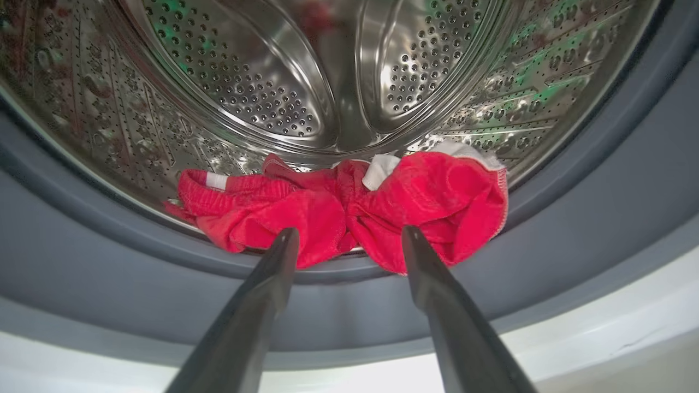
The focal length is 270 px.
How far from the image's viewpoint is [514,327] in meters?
0.150

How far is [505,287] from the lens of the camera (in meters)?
0.168

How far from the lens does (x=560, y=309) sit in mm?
142

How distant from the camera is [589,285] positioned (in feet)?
0.452

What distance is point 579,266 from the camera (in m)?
0.146

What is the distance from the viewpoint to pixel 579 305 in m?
0.137
